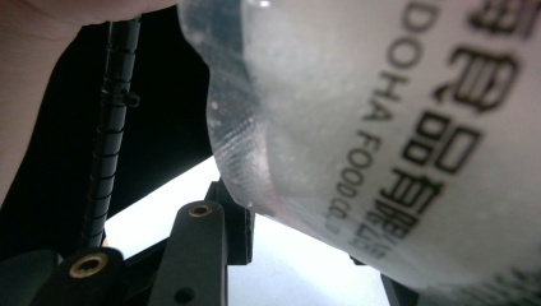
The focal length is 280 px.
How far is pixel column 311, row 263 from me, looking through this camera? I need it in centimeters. Approximately 24.9 centimeters
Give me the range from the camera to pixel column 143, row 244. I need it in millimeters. Approximately 326 millimeters
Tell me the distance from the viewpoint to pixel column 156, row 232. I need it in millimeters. Approximately 334 millimeters
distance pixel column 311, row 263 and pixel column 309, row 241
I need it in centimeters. Approximately 2.3 centimeters
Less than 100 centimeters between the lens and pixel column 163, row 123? Yes
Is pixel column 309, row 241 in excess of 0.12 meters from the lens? Yes
